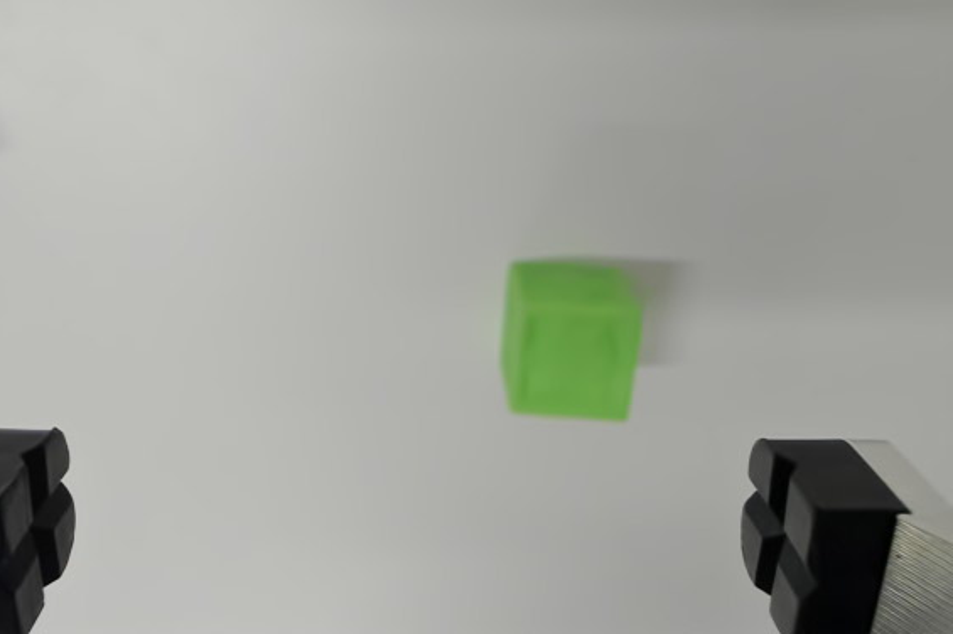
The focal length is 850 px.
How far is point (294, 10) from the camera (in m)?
0.382
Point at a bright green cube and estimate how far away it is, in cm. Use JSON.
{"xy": [572, 326], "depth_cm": 37.3}
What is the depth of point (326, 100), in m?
0.394
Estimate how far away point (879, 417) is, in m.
0.441
